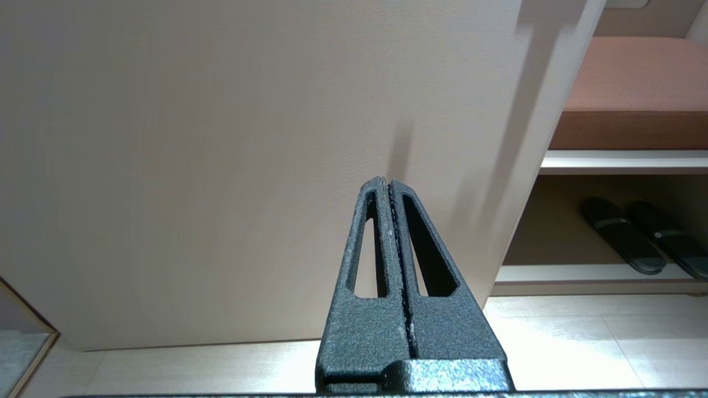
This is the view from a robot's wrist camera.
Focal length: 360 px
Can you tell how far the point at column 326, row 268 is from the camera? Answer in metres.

Maybe 0.683 m.

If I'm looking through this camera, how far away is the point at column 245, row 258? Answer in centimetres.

Estimated at 64.9 cm.

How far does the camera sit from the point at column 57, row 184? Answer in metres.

It's roughly 0.519 m from the lens.

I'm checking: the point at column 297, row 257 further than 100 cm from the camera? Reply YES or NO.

NO

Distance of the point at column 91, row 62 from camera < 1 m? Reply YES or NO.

YES

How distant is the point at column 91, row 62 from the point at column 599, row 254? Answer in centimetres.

The distance is about 118.2 cm.

